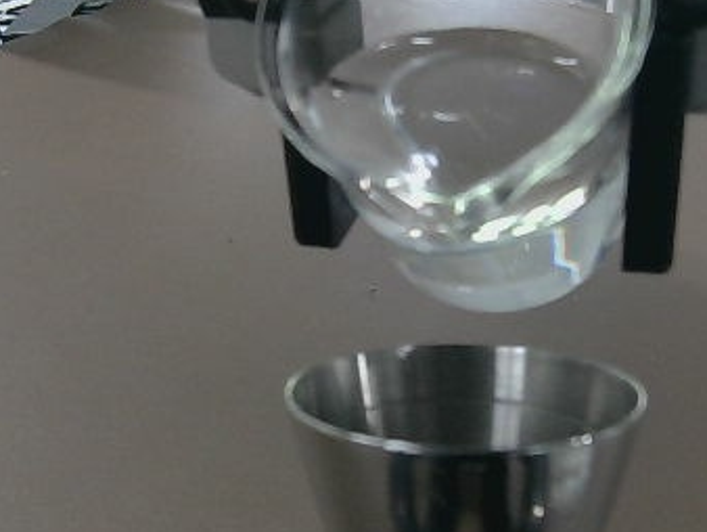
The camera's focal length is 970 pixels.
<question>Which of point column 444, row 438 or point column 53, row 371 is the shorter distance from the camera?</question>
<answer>point column 444, row 438</answer>
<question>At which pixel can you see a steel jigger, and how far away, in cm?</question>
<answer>column 463, row 507, 11.2 cm</answer>
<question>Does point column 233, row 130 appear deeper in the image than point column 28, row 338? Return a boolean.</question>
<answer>true</answer>
